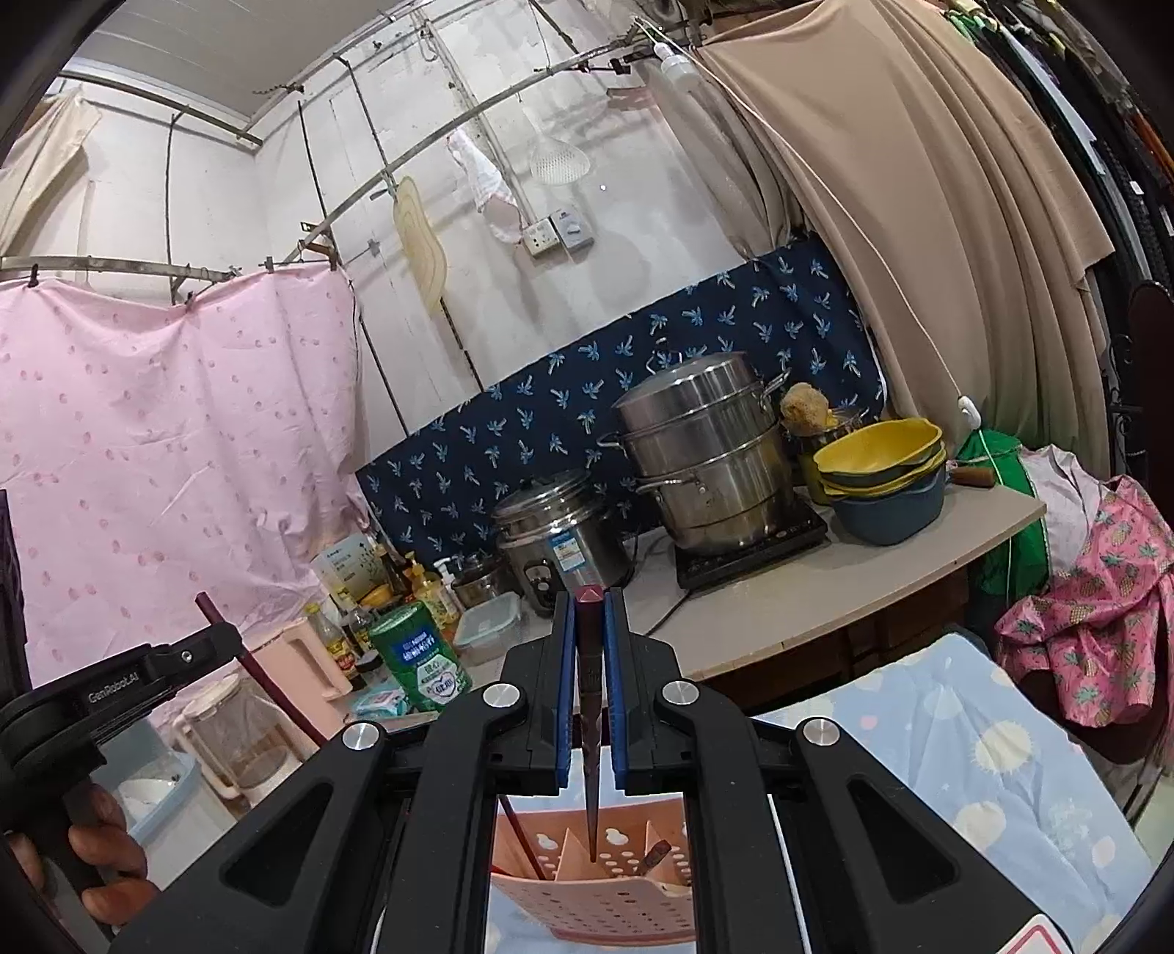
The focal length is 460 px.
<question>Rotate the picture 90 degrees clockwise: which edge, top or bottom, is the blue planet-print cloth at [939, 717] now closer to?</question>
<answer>bottom</answer>
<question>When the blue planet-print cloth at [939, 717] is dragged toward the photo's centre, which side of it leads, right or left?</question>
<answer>left</answer>
